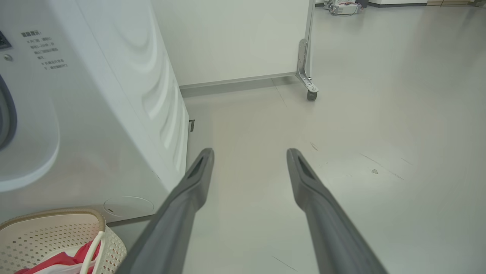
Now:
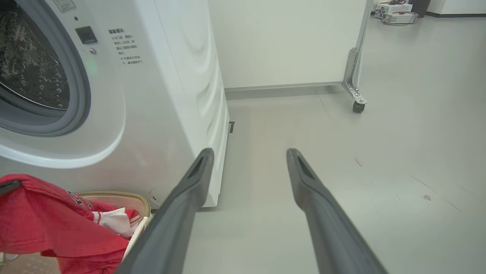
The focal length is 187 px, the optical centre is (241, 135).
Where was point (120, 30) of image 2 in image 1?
[36, 32]
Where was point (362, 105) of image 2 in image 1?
[315, 94]
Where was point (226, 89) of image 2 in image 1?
[181, 86]
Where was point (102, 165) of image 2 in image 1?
[42, 184]
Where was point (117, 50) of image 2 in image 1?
[36, 54]
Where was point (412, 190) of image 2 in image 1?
[361, 167]
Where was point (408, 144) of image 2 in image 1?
[356, 126]
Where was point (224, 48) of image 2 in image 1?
[176, 43]
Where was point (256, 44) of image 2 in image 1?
[209, 38]
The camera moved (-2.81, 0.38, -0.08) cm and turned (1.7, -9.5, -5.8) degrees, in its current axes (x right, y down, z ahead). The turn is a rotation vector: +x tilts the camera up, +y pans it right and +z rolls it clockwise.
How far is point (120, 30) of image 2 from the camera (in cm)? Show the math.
In image 1: (36, 32)
Lens distortion: too large to triangulate
Estimated depth: about 22.4 cm
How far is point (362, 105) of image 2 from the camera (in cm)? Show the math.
In image 1: (315, 94)
Lens distortion: small
Corrected for the turn = (315, 94) rotated by (-1.7, 9.5, 5.8) degrees = (357, 106)
Disparity in x = 357 - 362 = -5 px, too small to triangulate
Estimated depth: about 77.9 cm
